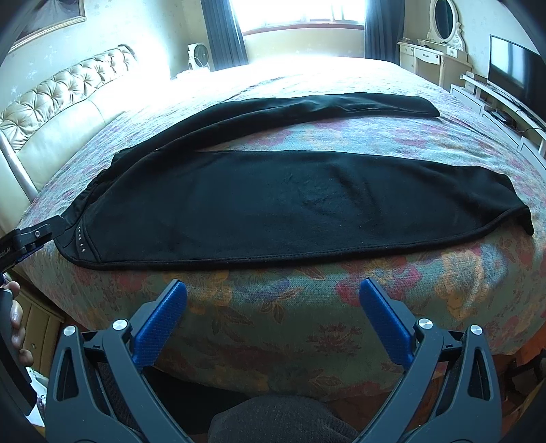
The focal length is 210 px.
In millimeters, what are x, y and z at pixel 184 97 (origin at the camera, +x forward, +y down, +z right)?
(776, -572, -411)

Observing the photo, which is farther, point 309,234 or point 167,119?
point 167,119

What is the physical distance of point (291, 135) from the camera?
0.334 m

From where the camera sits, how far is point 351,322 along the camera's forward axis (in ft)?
0.513

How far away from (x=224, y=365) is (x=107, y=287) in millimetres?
179

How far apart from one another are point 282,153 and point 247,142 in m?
0.077

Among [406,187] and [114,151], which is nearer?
[406,187]

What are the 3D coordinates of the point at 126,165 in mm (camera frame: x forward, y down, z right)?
(329, -112, -290)

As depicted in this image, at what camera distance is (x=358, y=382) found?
0.166m

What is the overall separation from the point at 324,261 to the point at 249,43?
129.77 inches

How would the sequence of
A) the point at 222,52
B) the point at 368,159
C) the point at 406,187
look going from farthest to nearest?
the point at 222,52
the point at 368,159
the point at 406,187

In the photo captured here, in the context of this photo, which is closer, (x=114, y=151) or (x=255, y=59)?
(x=114, y=151)

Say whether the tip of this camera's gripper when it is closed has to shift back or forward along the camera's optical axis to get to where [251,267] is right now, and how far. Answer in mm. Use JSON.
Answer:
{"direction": "forward", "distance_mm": 58}

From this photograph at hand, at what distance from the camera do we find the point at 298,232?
0.663 feet

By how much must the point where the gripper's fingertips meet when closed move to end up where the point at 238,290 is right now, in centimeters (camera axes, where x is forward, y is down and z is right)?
(4.9, 2.4, -3.3)

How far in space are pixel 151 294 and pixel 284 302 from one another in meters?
0.142

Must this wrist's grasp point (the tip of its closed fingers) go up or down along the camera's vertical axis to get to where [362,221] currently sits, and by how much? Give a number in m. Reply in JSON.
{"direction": "up", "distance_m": 0.037}

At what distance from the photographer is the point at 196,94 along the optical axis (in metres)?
0.751

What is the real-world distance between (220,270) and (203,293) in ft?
0.093

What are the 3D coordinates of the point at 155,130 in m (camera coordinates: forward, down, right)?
(0.522, -0.281, -0.360)

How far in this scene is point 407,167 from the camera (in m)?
0.242

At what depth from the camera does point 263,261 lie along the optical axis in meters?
0.184

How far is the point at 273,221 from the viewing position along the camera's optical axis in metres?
0.215

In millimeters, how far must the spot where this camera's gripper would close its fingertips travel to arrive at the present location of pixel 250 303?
58

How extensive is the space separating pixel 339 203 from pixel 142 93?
1725 millimetres

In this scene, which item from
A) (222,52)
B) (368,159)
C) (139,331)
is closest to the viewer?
(139,331)

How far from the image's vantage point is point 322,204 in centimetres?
22.2
